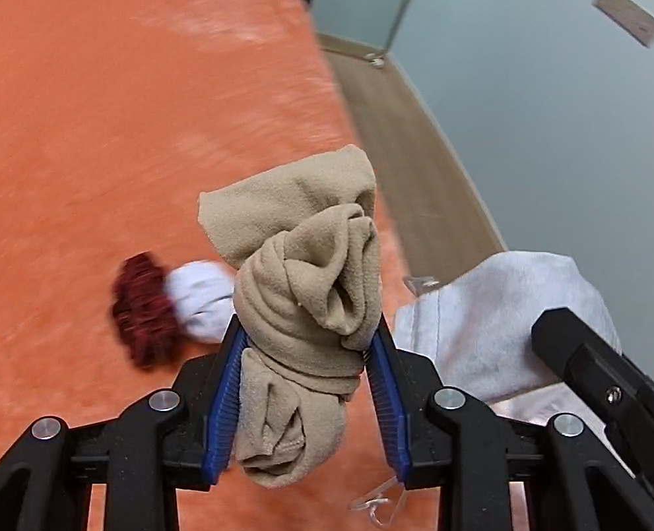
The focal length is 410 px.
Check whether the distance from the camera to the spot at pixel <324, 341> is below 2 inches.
No.
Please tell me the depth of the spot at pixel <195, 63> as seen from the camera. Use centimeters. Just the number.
54.3
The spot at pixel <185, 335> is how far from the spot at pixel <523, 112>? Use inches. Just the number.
51.5
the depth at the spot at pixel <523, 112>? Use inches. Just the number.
46.9
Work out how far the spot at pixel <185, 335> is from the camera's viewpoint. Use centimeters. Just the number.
30.0
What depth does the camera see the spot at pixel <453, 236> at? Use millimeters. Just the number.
1337
